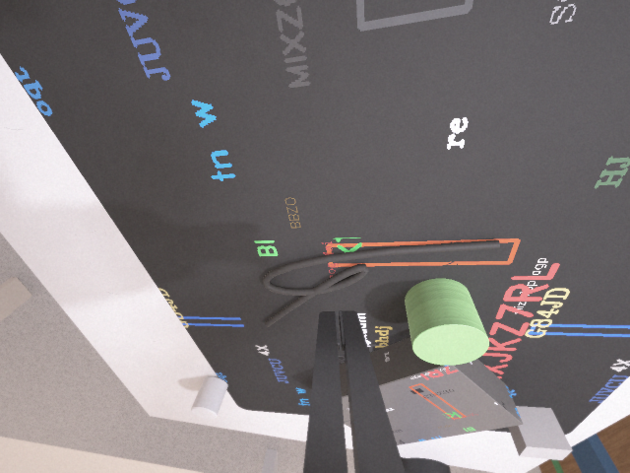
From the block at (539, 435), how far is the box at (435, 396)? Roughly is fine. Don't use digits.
fifteen centimetres
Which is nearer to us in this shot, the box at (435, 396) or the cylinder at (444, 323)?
the cylinder
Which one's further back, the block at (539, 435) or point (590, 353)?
the block at (539, 435)
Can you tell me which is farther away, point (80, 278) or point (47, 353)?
point (47, 353)
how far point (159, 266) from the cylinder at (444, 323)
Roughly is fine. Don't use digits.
twenty-three centimetres
